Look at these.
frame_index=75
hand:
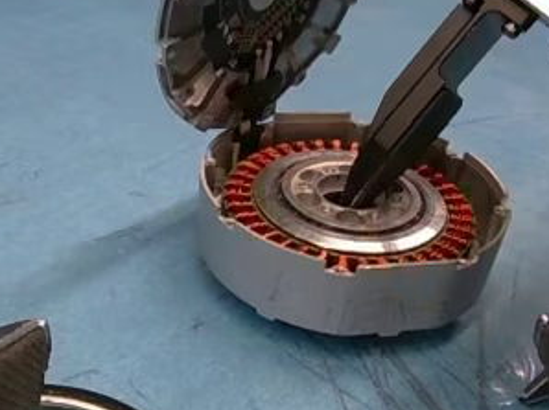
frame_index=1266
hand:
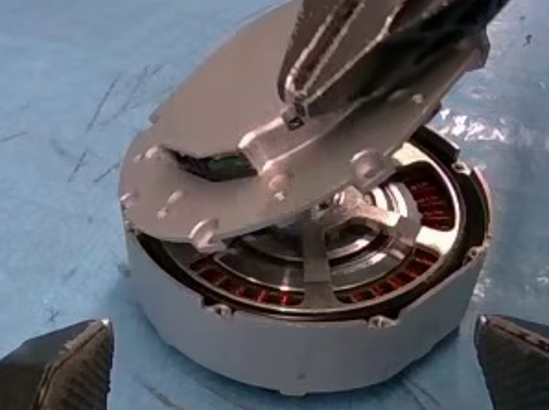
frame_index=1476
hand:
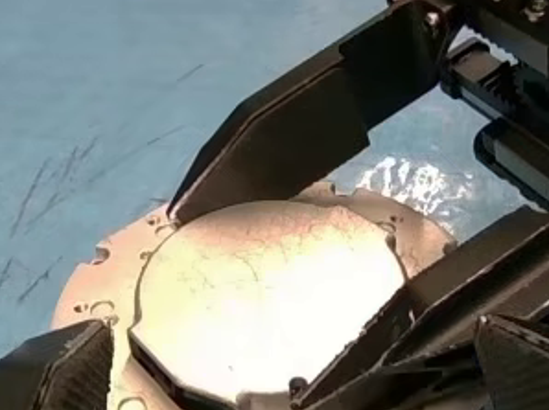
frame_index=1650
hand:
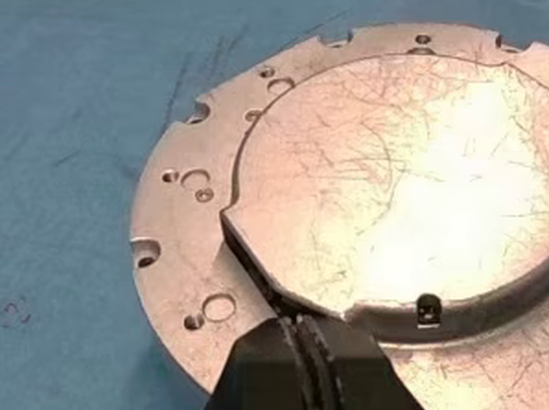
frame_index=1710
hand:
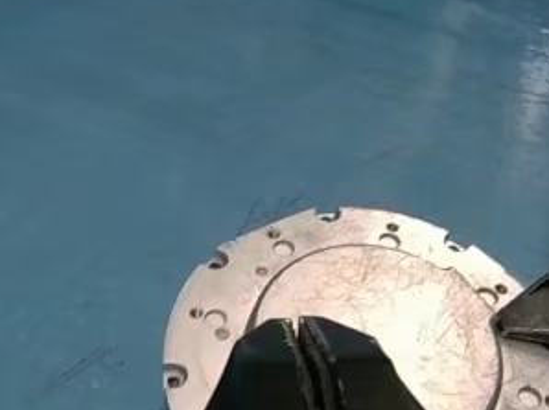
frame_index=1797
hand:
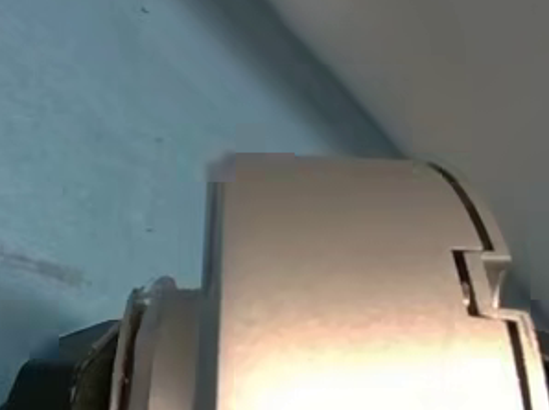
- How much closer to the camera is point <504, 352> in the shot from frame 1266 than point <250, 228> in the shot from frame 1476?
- 57 mm.
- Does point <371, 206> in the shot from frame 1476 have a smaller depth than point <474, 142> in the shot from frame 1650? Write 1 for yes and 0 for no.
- 0
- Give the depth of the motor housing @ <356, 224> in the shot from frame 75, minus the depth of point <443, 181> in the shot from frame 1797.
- 122 mm.
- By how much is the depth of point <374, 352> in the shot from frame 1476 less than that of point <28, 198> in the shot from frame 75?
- 131 mm.
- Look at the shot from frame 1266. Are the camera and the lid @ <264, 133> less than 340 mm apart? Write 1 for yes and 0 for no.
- 1
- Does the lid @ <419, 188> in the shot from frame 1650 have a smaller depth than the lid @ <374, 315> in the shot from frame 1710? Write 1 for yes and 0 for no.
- 1
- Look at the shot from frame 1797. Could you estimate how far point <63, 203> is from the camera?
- 141 mm.
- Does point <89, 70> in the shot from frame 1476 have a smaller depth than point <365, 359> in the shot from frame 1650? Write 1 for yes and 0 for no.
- 0
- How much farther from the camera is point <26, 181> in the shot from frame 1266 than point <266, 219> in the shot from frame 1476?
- 80 mm.
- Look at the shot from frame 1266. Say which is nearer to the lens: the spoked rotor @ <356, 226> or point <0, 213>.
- The spoked rotor @ <356, 226>.
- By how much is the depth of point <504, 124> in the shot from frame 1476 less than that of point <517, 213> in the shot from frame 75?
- 122 mm.
